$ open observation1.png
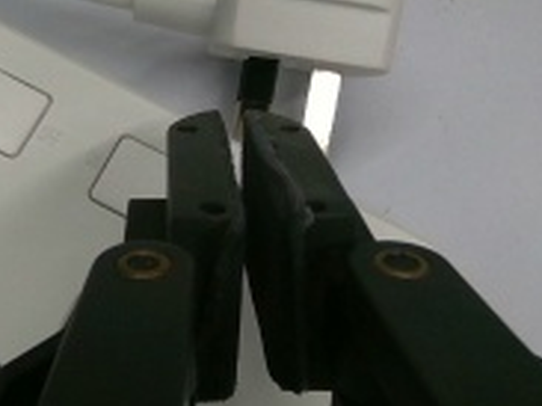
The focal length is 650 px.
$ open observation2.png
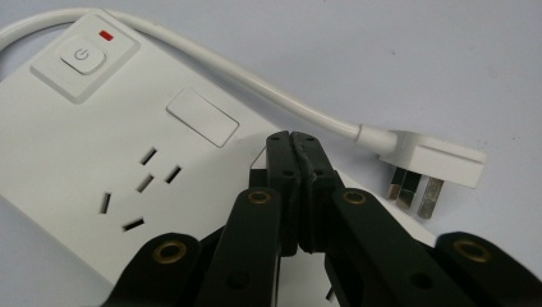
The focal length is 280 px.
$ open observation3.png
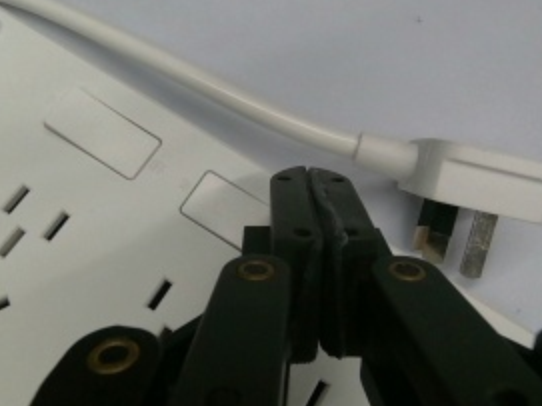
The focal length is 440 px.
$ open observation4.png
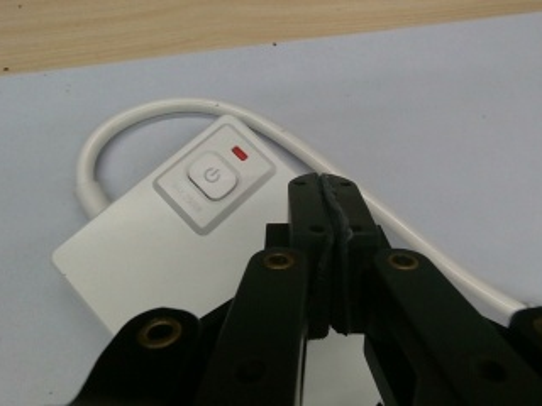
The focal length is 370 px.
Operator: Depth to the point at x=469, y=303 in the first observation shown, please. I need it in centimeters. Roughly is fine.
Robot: About 7 cm from the camera.
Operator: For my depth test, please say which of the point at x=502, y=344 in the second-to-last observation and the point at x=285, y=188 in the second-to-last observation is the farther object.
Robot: The point at x=285, y=188 in the second-to-last observation is the farther one.
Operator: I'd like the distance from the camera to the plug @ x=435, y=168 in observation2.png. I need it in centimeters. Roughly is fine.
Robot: It's 11 cm away.
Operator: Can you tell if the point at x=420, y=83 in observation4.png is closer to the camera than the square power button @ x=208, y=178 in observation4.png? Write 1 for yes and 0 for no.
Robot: 0
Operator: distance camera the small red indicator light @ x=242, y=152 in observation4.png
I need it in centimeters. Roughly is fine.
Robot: I'd estimate 14 cm.
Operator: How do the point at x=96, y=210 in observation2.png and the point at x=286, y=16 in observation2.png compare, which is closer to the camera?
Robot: the point at x=96, y=210 in observation2.png
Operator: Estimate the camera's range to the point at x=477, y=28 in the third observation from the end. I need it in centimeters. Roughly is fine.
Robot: Depth: 18 cm.
